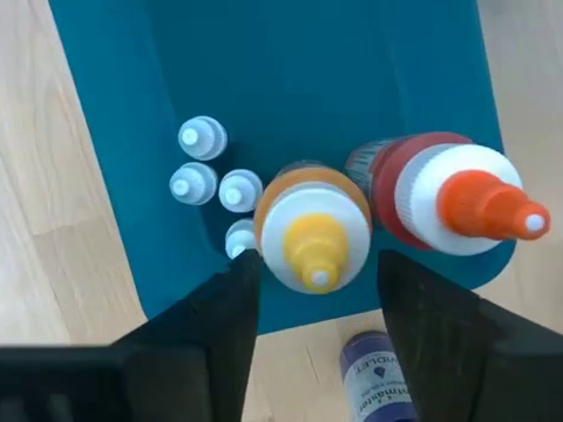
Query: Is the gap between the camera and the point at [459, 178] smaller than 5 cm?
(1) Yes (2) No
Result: (2)
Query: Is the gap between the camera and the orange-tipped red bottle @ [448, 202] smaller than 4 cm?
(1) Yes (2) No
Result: (2)
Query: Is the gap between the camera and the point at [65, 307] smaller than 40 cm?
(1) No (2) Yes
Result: (2)
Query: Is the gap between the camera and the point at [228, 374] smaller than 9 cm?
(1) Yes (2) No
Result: (1)
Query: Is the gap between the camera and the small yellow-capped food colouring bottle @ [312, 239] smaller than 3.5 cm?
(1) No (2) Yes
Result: (1)
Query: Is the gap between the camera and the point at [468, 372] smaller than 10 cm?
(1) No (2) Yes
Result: (2)
